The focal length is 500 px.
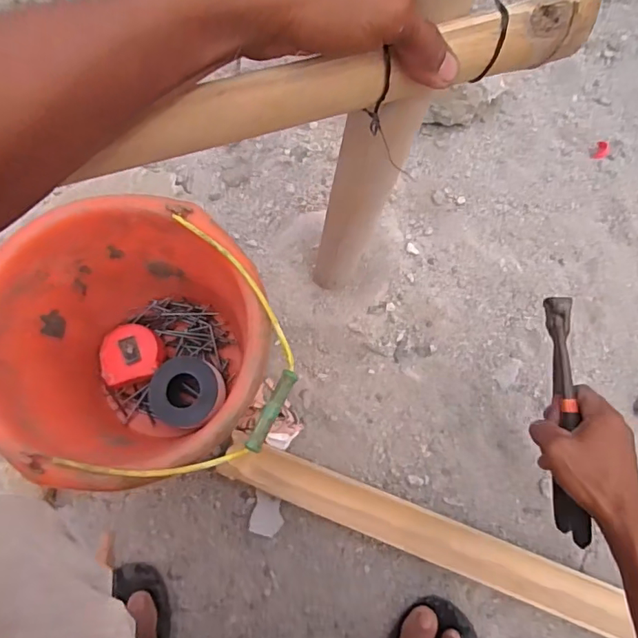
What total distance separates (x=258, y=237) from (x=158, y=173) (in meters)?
0.167

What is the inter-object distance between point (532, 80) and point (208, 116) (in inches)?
26.38

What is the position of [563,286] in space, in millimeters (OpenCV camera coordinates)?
(313, -42, 642)

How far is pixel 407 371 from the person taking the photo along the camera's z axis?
63.3cm

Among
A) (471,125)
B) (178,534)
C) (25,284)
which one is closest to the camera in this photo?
(25,284)

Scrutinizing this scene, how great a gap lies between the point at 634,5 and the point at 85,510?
1.092 m

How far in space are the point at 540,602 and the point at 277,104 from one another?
57.4 cm

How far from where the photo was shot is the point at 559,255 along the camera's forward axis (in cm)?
65.4

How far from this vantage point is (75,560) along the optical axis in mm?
297

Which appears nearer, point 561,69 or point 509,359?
point 509,359

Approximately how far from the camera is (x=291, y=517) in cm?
60.9

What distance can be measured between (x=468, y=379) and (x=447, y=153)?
31.2cm

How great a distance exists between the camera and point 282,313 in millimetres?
646

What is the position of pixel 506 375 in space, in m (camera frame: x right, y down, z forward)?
(0.234, 0.070, 0.626)

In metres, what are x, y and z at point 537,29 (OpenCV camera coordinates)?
(0.120, -0.159, 0.275)

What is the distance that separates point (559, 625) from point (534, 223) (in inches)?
18.95

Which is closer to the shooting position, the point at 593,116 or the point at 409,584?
the point at 409,584

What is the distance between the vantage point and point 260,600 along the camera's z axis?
0.590 metres

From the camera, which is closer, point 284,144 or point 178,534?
point 178,534

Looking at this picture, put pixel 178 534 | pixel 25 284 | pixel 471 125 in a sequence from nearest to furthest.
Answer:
pixel 25 284
pixel 178 534
pixel 471 125

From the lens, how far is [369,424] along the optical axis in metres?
0.620

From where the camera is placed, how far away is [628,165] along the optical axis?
689 millimetres

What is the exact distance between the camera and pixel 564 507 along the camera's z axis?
46.5 cm
